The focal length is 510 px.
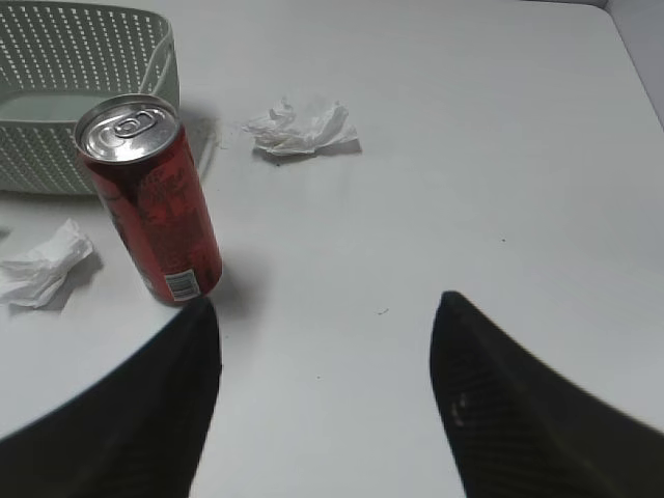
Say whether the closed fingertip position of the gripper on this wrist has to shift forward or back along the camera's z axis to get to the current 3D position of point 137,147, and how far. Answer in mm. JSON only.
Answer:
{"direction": "forward", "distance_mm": 134}

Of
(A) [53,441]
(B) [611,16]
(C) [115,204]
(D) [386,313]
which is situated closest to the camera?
(A) [53,441]

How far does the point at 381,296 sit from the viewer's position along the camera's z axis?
36.4 cm

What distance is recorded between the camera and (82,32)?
44.1 centimetres

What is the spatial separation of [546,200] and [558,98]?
5.51 inches

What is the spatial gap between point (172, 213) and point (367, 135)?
0.759ft

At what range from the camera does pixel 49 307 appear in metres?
0.356

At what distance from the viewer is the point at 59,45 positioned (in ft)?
1.484

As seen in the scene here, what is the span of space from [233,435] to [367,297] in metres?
0.126

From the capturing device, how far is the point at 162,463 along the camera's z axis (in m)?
0.082

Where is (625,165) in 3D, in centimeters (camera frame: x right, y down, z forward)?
(25.2, -5.6, 44.5)

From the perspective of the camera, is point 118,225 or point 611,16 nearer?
point 118,225

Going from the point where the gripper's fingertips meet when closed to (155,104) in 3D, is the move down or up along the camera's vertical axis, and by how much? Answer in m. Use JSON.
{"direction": "up", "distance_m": 0.093}

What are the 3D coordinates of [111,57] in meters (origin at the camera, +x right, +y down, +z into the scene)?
(-0.198, -0.154, 0.457)

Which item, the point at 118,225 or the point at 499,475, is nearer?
the point at 499,475

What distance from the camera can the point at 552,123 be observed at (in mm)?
478

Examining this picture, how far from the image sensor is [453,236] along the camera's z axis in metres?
0.397

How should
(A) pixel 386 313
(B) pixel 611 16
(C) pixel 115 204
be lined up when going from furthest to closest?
(B) pixel 611 16
(A) pixel 386 313
(C) pixel 115 204

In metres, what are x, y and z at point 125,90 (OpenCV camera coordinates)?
(-0.197, -0.131, 0.482)

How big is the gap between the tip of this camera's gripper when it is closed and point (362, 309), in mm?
238

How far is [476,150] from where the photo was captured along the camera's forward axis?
45.5 centimetres

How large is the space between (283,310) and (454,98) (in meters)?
0.281

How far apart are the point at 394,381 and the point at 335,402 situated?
4.0 centimetres

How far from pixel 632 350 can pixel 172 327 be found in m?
0.336

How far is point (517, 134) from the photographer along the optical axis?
469 mm

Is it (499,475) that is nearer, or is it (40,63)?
(499,475)

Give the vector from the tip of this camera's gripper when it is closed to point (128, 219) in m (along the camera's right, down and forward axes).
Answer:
(-0.112, -0.031, 0.160)
